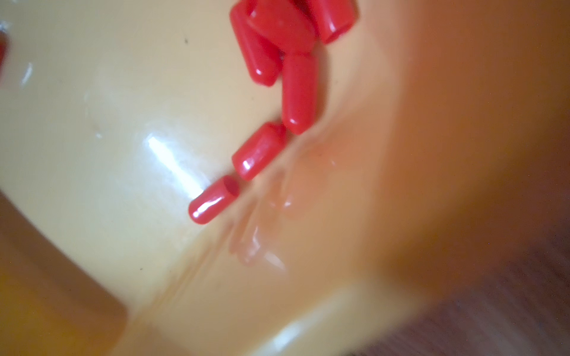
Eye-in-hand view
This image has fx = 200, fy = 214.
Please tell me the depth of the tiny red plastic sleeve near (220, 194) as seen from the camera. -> Roughly 3.3 in
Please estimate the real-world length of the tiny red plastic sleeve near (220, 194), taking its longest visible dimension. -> Roughly 1.0 in
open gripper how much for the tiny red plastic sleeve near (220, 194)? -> Roughly 0.4 in
